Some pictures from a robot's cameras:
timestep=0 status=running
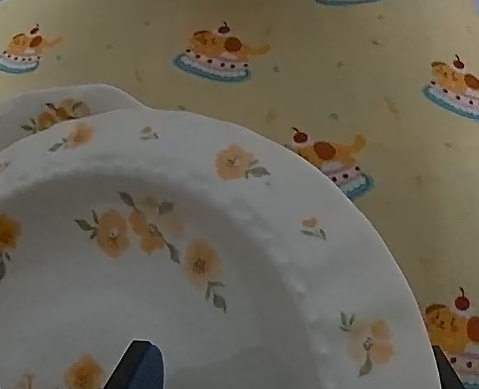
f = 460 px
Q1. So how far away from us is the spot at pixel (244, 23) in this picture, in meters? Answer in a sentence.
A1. From where the picture was taken, the spot at pixel (244, 23) is about 0.220 m away.

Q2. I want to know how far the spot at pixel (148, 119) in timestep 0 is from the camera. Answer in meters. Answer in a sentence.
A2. The estimated depth of the spot at pixel (148, 119) in timestep 0 from the camera is 0.145 m.

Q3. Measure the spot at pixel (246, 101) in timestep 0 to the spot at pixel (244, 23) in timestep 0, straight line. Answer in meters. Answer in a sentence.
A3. The estimated distance from the spot at pixel (244, 23) in timestep 0 to the spot at pixel (246, 101) in timestep 0 is 0.051 m.

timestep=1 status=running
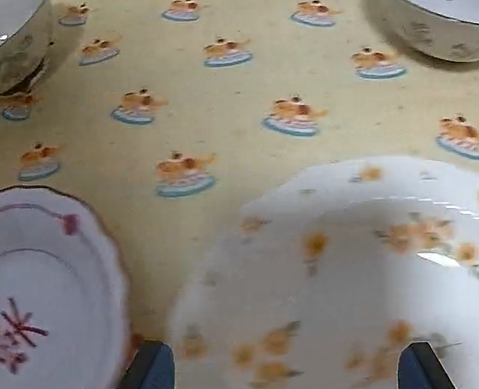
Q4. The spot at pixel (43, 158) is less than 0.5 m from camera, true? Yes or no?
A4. yes

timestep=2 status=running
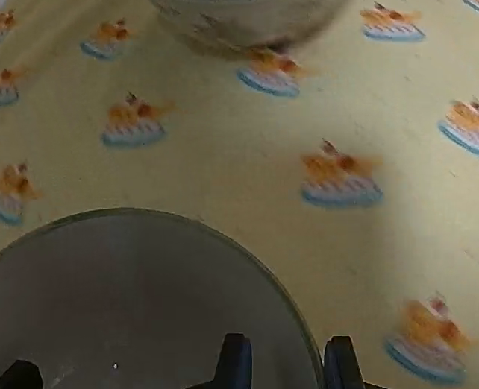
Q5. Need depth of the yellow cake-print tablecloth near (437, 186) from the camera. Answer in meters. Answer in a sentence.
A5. Measured from the camera, the yellow cake-print tablecloth near (437, 186) is 0.207 m away.

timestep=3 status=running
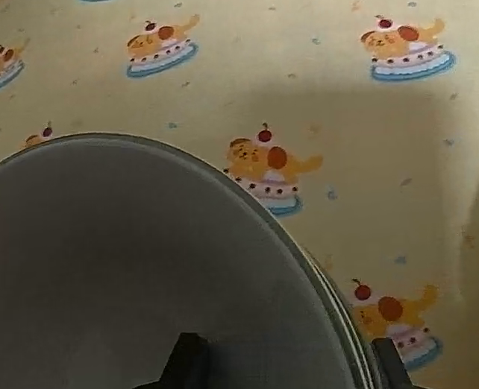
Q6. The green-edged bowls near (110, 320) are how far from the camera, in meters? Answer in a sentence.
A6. The distance between the lens and the green-edged bowls near (110, 320) is 0.125 m.

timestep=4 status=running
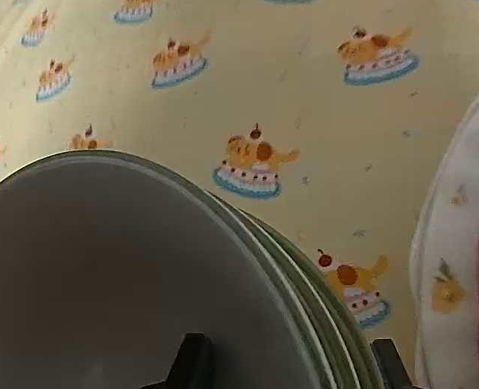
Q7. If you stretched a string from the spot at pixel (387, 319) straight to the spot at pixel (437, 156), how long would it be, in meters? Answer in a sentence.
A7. The distance of the spot at pixel (387, 319) from the spot at pixel (437, 156) is about 0.073 m.

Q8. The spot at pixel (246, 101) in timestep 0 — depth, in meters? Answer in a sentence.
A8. The spot at pixel (246, 101) in timestep 0 is at a depth of 0.197 m.

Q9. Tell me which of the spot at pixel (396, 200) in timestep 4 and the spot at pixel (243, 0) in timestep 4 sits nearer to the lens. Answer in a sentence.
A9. Weighing the spot at pixel (396, 200) in timestep 4 against the spot at pixel (243, 0) in timestep 4 for camera distance, the nearer is the spot at pixel (396, 200) in timestep 4.

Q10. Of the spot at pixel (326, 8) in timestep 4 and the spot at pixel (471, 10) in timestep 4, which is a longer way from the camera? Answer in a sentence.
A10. Checking the spot at pixel (326, 8) in timestep 4 against the spot at pixel (471, 10) in timestep 4, the farther from the camera turns out to be the spot at pixel (326, 8) in timestep 4.

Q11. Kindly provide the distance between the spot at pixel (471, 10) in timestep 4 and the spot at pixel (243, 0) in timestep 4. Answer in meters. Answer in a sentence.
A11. As the crow flies, the spot at pixel (471, 10) in timestep 4 to the spot at pixel (243, 0) in timestep 4 is 0.131 m.

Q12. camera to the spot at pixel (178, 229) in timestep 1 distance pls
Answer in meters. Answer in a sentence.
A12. The spot at pixel (178, 229) in timestep 1 is at a depth of 0.271 m.

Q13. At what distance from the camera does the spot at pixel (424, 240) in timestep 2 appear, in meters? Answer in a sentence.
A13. The distance between the camera and the spot at pixel (424, 240) in timestep 2 comes out to 0.196 m.

